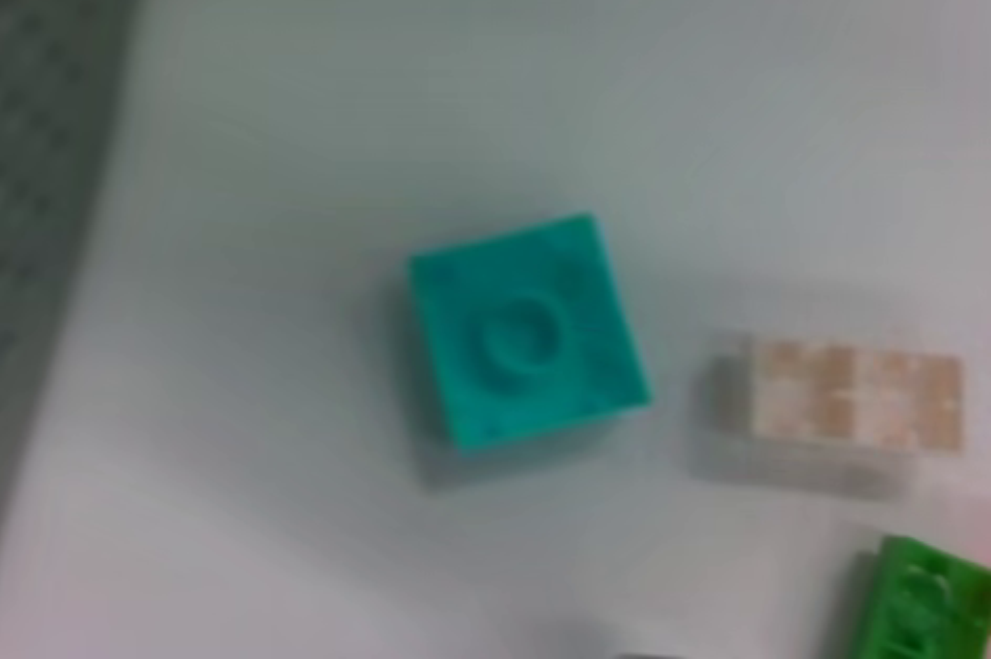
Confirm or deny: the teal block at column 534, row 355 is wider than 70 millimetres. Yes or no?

no

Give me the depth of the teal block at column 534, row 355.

204 millimetres

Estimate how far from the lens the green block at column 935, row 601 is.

192 millimetres

